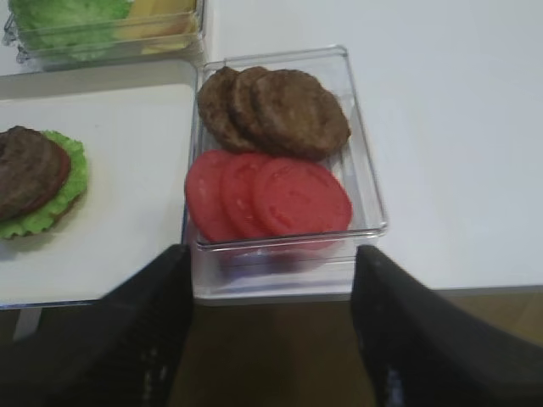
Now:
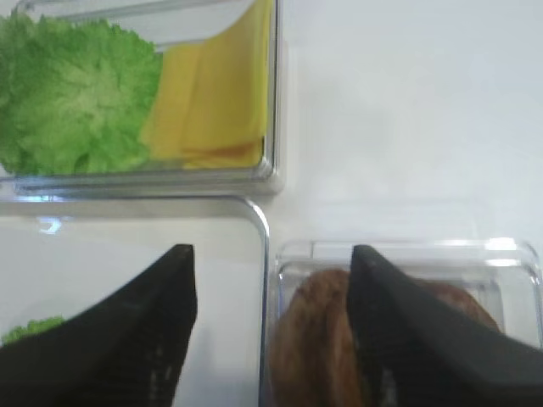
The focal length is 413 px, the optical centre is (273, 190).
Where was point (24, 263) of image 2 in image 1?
[9, 122]
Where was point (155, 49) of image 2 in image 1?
out of view
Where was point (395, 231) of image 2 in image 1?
hidden
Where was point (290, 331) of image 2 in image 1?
[212, 84]
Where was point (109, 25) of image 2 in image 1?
out of view
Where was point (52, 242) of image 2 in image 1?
[35, 109]
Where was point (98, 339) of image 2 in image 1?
on the gripper
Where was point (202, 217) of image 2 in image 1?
[154, 84]
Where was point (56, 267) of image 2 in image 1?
[37, 121]
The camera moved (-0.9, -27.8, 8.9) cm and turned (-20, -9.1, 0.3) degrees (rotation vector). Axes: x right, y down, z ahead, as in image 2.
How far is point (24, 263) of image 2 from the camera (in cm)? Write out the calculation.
In image 1: (9, 122)
Lens distortion: small
Corrected for the turn = (9, 122) rotated by (20, 9.1, -0.3) degrees = (68, -27)
Disparity in y = -27 - 263 = -290 px
Pixels from centre = -27 - 190 = -217 px
Depth = (focal length * move down - pixels from centre * move ahead) / disparity = (413 * (-27.8) - (-217) * 8.9) / (-290) = (-11481.4 - (-1931.3)) / (-290) = -9550.1 / (-290) = 32.9 cm
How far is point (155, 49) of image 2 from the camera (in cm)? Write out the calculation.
In image 1: out of view, so can't triangulate
Estimated depth ~ 31.4 cm
